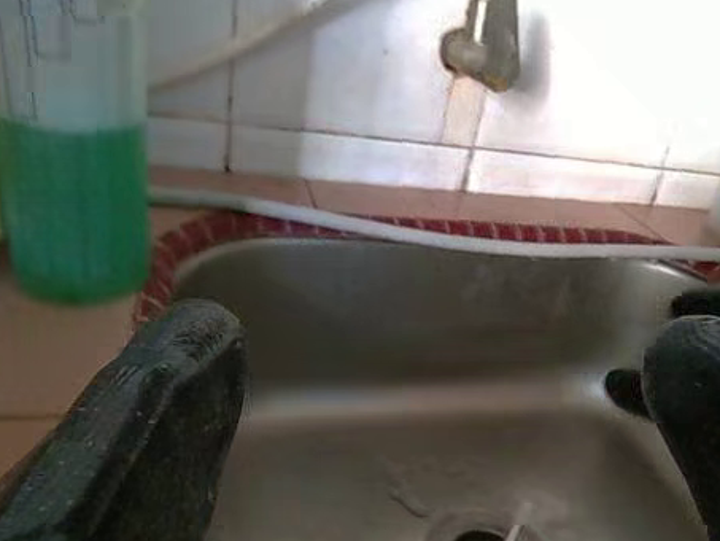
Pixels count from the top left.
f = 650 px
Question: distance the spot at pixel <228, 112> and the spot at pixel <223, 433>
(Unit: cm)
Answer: 40.4 centimetres or so.

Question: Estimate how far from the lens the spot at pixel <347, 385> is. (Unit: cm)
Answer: Somewhere near 47.5 centimetres.

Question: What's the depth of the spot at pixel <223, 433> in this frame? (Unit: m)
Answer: 0.091 metres.

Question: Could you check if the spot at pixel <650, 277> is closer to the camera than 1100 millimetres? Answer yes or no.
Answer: Yes.

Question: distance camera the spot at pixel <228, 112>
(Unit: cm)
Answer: Maybe 46.4 centimetres.

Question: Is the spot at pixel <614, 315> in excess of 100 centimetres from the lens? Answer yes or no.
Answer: No.

